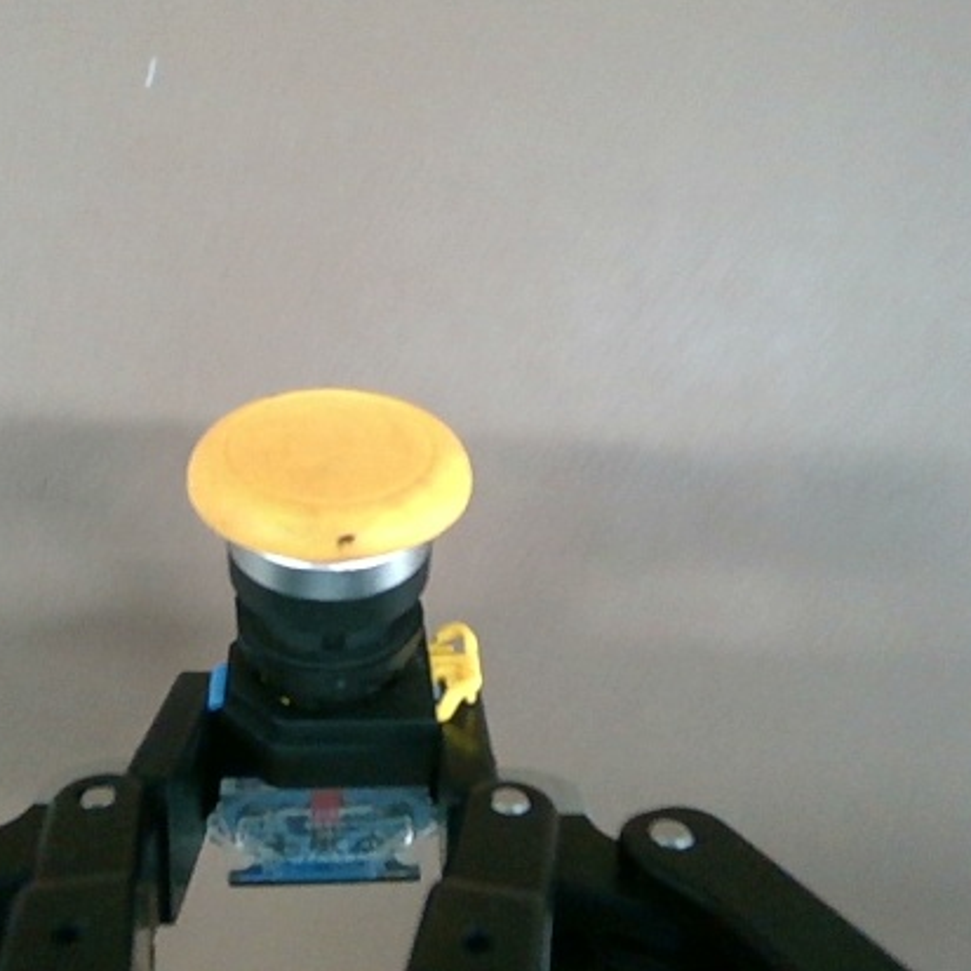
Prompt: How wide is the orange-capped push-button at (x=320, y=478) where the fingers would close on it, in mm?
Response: 39 mm

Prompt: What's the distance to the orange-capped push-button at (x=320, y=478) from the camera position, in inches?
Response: 4.9 in

